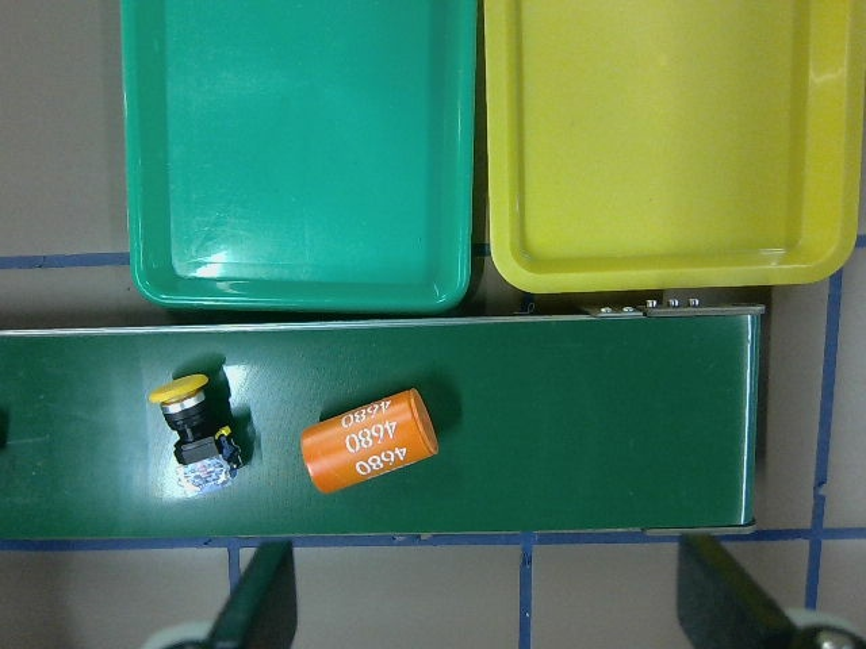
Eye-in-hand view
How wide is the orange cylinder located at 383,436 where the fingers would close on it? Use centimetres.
Approximately 5 cm
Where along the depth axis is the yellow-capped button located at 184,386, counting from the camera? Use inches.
Approximately 16 in
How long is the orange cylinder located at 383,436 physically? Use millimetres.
Approximately 85 mm
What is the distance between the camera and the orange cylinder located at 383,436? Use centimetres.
Approximately 41 cm
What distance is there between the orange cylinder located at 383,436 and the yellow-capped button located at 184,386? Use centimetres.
Approximately 14 cm
